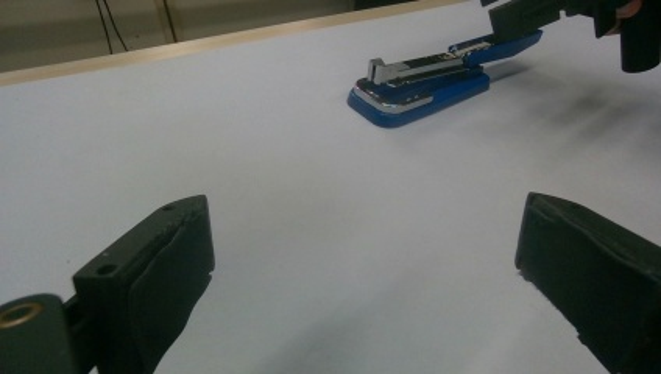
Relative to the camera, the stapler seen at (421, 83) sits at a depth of 27.4 cm.
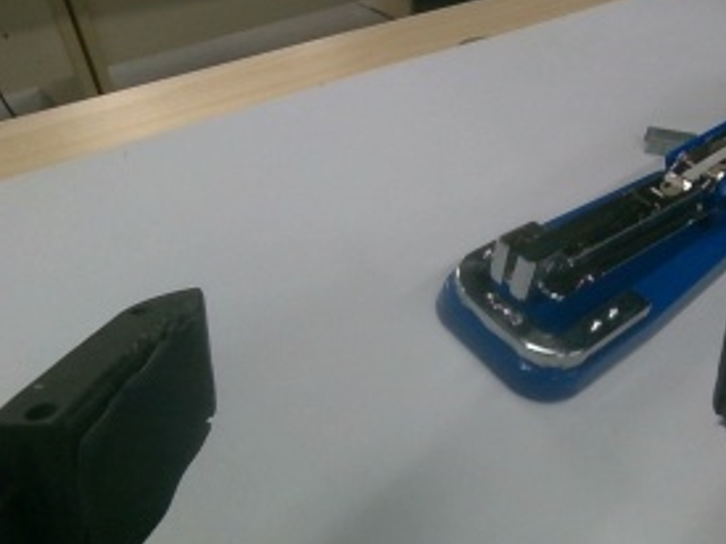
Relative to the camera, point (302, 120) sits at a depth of 29.1 cm.
